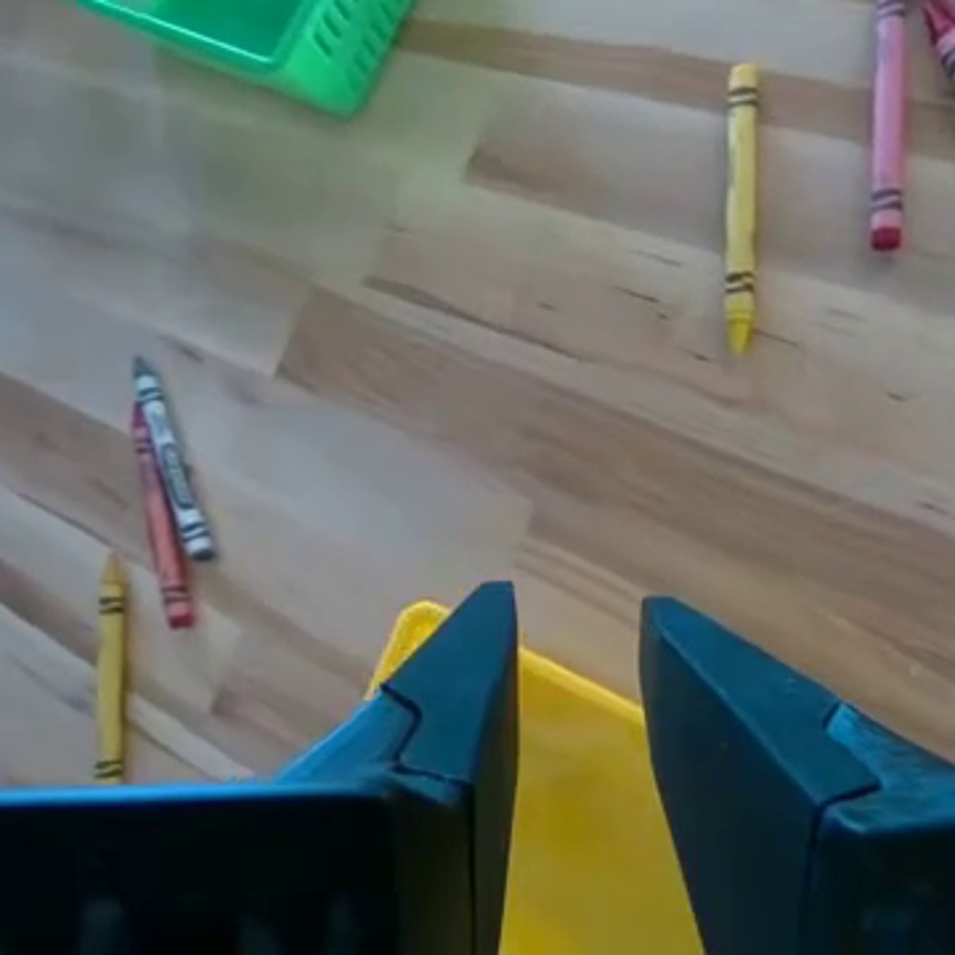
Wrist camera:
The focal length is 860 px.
To be level with the yellow bin @ <598, 900>, the gripper must still advance 0.097 m.
In the end effector's own frame, reaching the green bin @ <298, 43> takes a move of 0.082 m left, 0.090 m up and 0.211 m forward.
The yellow crayon @ <746, 78> sits 0.228 m from the gripper's fingertips.
